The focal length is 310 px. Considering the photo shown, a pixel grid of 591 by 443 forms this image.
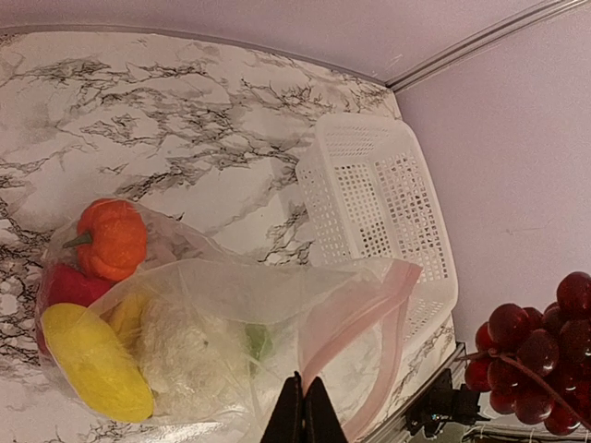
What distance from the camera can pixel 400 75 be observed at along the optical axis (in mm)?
727

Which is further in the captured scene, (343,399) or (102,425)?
(343,399)

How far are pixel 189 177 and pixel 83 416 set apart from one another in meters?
0.305

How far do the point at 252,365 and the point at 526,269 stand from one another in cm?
66.0

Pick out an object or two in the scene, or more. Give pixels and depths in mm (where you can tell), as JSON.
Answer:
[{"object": "red pepper", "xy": [63, 287], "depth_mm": 204}, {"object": "pinkish zipper", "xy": [356, 329]}, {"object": "orange round fruit", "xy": [112, 239], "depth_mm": 233}, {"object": "white cauliflower", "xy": [192, 357], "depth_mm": 225}]

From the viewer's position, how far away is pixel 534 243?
1.880 ft

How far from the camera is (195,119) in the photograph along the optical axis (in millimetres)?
384

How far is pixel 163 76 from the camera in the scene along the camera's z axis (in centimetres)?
36.3

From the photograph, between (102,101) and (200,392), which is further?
(102,101)

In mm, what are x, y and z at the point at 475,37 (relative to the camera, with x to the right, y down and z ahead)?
(408, -447, 560)

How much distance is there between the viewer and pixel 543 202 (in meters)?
0.545

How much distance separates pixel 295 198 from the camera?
46.4 cm

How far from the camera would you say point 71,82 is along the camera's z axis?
0.922ft

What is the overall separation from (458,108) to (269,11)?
0.502 meters

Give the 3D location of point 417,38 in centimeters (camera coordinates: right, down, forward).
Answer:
(25.6, -41.5, 56.6)

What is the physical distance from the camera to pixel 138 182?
32.2 cm

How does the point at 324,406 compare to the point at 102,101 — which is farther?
the point at 102,101

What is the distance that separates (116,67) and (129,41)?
52 mm
